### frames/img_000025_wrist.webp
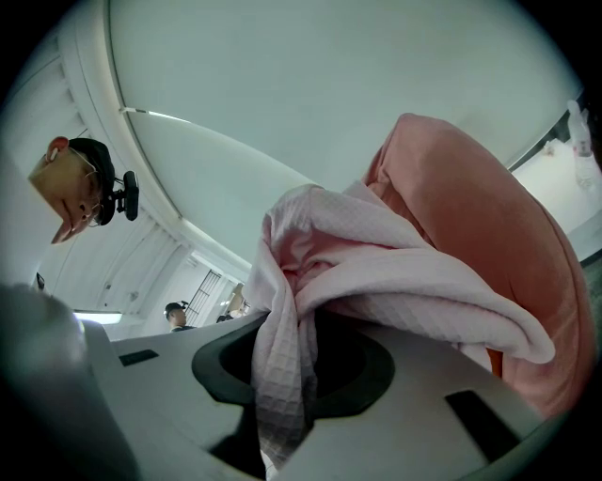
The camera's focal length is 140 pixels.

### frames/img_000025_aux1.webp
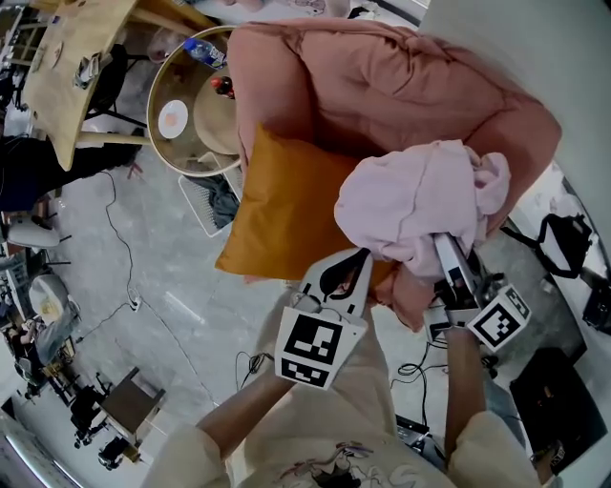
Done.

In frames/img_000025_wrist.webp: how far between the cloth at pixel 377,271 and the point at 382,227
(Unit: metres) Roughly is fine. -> 0.03m.
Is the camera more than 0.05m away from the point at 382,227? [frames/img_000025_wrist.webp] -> Yep.
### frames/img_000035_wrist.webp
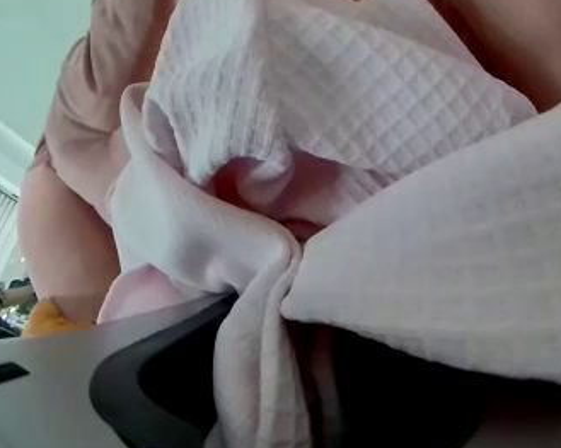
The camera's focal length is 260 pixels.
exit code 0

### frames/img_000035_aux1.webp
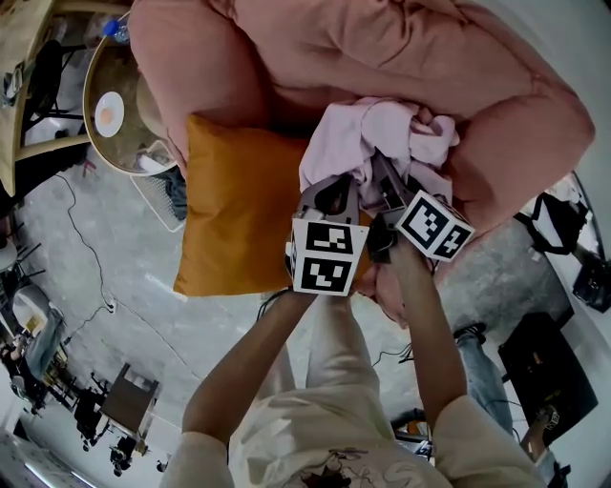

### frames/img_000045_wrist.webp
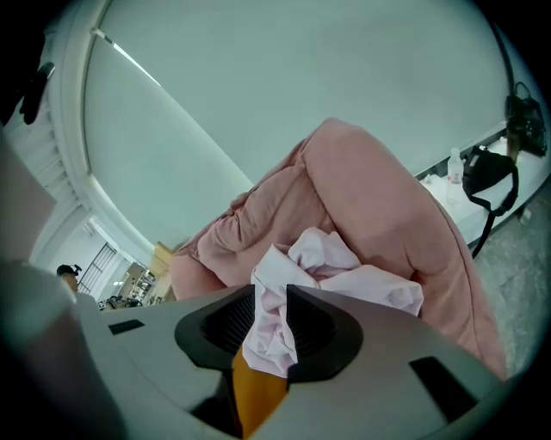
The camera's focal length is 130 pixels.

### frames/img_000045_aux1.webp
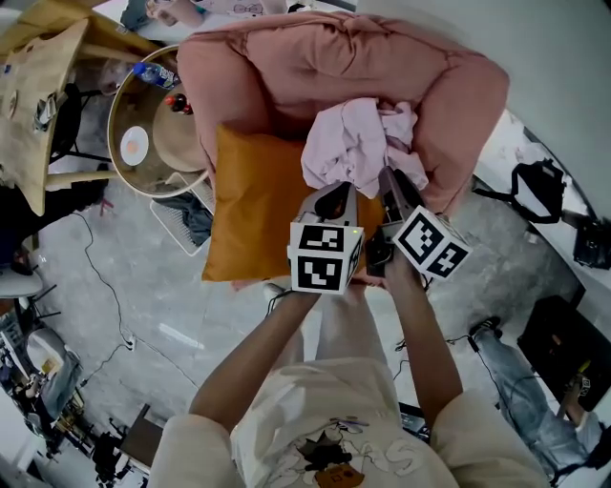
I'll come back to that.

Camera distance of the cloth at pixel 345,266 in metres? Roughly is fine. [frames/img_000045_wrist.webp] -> 0.19m.
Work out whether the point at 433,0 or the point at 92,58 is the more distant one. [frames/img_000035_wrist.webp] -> The point at 92,58.
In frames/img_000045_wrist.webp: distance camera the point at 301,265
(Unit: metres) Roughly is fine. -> 0.20m.
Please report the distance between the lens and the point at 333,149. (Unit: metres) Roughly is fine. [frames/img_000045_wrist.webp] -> 0.20m.
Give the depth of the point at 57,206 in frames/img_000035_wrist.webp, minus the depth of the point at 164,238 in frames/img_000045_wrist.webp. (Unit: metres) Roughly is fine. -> -0.87m.
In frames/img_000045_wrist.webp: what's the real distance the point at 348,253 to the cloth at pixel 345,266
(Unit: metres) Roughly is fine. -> 0.03m.
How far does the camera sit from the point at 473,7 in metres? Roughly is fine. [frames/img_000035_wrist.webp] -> 0.06m.
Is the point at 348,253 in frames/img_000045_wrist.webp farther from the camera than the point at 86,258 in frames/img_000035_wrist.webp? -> Nope.
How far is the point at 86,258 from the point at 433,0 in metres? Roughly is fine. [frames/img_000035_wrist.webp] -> 0.37m.
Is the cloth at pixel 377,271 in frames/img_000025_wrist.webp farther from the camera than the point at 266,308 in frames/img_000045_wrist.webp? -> Nope.
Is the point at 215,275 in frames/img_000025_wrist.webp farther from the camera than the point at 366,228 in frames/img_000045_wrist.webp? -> Yep.
